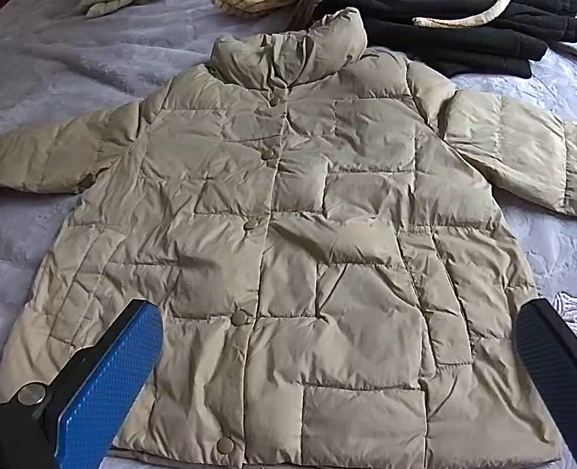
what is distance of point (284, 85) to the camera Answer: 55.2 cm.
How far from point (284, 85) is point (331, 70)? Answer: 6.9 cm.
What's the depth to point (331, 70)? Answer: 54.0 cm.
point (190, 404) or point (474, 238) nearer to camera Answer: Point (190, 404).
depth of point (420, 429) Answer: 29.4 cm.
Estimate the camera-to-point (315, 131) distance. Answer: 50.0 cm.
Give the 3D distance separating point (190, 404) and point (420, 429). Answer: 18.9 cm.
